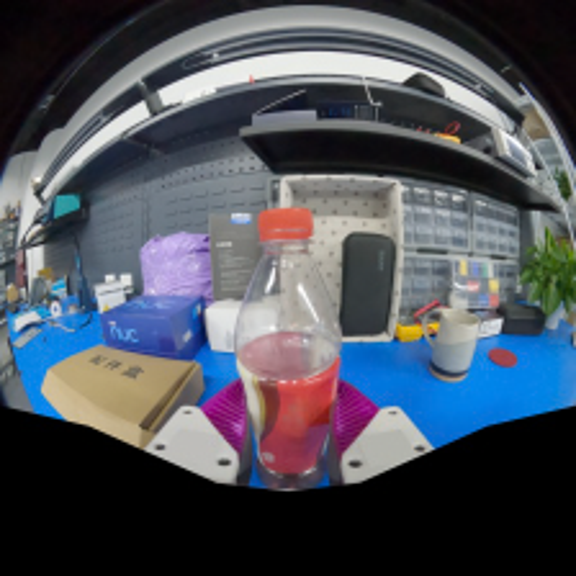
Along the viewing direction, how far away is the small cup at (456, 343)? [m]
roughly 0.263 metres

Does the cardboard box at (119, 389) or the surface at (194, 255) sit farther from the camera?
the surface at (194, 255)

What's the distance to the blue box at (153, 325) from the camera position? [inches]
roughly 13.2 inches

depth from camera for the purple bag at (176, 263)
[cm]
roughly 49.6 centimetres

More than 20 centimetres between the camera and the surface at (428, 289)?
yes

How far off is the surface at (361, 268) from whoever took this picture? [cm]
roughly 43.0 centimetres

